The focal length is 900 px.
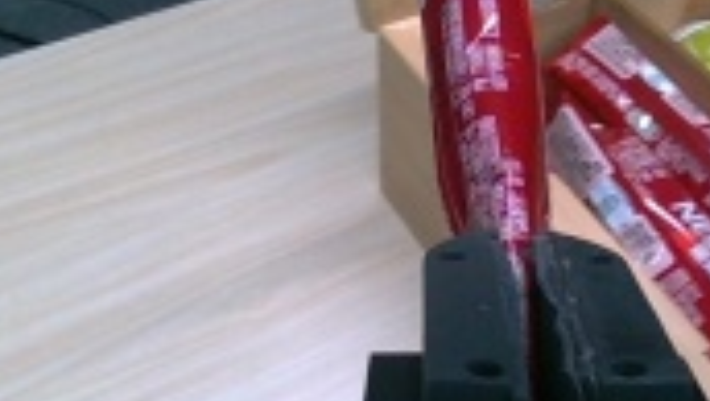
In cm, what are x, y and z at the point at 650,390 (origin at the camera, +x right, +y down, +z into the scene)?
(2.6, 1.7, 7.5)

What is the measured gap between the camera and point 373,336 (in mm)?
301

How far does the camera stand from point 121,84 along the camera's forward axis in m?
0.400

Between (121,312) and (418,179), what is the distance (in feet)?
0.365

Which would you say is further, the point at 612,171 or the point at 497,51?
the point at 612,171

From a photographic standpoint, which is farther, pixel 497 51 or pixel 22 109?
pixel 22 109

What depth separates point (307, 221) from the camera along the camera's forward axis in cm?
34.0

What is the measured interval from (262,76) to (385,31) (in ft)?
0.386

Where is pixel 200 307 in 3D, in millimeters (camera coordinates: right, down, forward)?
(-52, 37, 313)

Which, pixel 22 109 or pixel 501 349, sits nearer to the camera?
pixel 501 349

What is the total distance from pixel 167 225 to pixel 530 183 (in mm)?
238

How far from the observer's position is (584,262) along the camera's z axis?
0.329 ft

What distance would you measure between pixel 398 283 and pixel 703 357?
133 mm

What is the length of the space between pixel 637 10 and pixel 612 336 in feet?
0.786

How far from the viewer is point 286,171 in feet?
1.174

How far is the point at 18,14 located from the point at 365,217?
4.575 ft

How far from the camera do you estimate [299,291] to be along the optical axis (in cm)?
31.6

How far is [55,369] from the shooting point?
11.73 inches

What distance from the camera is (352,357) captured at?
0.295 m

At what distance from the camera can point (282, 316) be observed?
309 millimetres

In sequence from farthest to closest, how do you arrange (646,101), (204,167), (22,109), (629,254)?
(22,109) > (204,167) > (646,101) > (629,254)

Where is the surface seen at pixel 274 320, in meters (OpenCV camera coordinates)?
(-0.027, 0.041, 0.308)

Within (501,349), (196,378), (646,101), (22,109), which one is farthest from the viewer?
(22,109)
